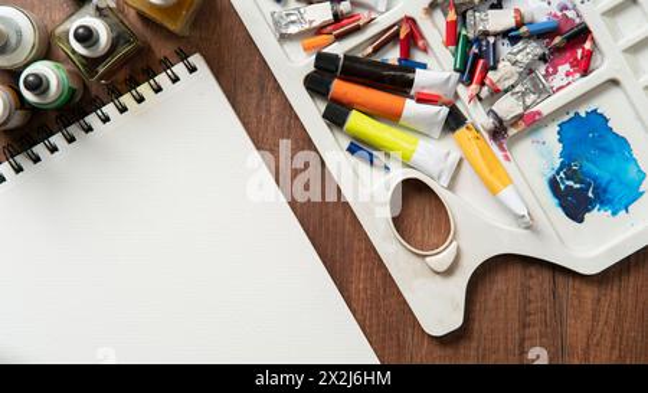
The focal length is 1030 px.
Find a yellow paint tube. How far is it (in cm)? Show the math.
Position in the image: (396, 143)
Opposite edges: (324, 110), (454, 170)
Size in pixels = √((454 - 324)² + (170 - 110)²) = 143 px
Actual size ≈ 10.2 cm
Distance = focal length · actual size / size in pixels = 1030 · 10.2 / 143 = 73.5 cm
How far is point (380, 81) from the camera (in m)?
0.737
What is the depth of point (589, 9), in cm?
71.9
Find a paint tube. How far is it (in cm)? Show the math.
Position in the image: (388, 75)
Opposite edges: (316, 62), (455, 87)
Size in pixels = √((455 - 316)² + (87 - 62)²) = 141 px
Actual size ≈ 10.1 cm
Distance = focal length · actual size / size in pixels = 1030 · 10.1 / 141 = 73.8 cm
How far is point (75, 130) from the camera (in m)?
0.743
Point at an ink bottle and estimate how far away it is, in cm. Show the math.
Position in the image: (51, 85)
Opposite edges: (19, 82), (82, 89)
Size in pixels = √((82 - 19)² + (89 - 82)²) = 63 px
Actual size ≈ 4.3 cm
Distance = focal length · actual size / size in pixels = 1030 · 4.3 / 63 = 70.3 cm
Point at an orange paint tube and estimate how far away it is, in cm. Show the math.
Position in the image: (379, 104)
Opposite edges: (306, 79), (442, 124)
Size in pixels = √((442 - 306)² + (124 - 79)²) = 143 px
Actual size ≈ 10.3 cm
Distance = focal length · actual size / size in pixels = 1030 · 10.3 / 143 = 74.2 cm
